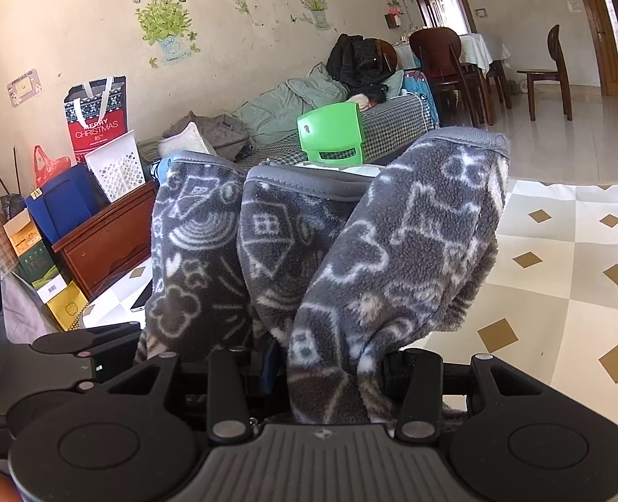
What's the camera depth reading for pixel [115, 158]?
1.23 metres

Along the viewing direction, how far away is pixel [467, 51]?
1.79 metres

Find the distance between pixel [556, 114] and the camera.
2.00 metres

